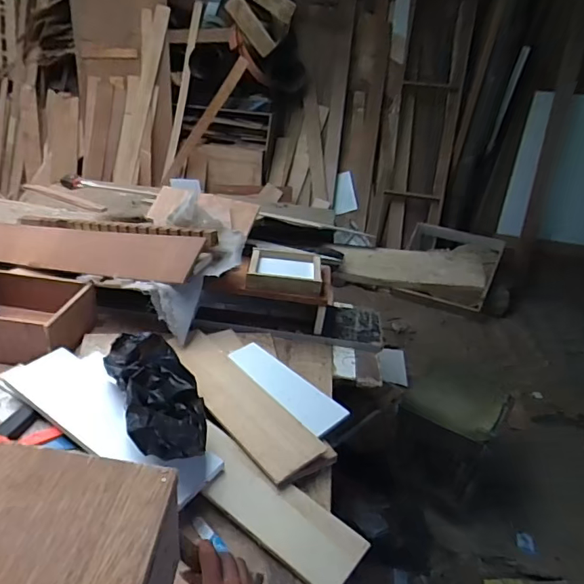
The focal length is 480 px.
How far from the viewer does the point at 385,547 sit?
1533 millimetres

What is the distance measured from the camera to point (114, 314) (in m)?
1.23

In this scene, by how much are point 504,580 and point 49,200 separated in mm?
2137

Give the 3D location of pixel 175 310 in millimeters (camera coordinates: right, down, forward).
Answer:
(-263, 44, 1080)

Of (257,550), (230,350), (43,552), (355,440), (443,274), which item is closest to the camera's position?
(43,552)

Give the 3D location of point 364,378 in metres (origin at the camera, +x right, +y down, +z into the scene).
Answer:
(0.176, 0.211, 1.166)

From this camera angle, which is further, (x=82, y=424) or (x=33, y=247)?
(x=33, y=247)

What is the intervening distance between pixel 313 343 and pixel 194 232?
412 millimetres

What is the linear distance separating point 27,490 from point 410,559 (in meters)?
1.55

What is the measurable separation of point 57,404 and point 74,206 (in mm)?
1171

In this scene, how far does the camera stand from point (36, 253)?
1291 millimetres

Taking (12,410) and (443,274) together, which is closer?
(12,410)

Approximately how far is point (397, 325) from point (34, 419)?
7.596ft

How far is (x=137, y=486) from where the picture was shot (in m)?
0.30

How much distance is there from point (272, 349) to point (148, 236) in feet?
1.38

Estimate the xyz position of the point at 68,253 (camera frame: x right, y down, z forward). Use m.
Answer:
(-0.585, -0.097, 1.264)

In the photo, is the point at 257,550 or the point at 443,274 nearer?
the point at 257,550

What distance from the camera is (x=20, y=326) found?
1015 mm

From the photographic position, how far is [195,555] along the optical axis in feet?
1.82

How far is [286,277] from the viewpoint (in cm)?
121.5

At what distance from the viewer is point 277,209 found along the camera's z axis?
2.12 m

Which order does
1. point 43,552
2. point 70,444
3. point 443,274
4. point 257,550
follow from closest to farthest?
point 43,552
point 257,550
point 70,444
point 443,274

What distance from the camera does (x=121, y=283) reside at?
1.11 metres
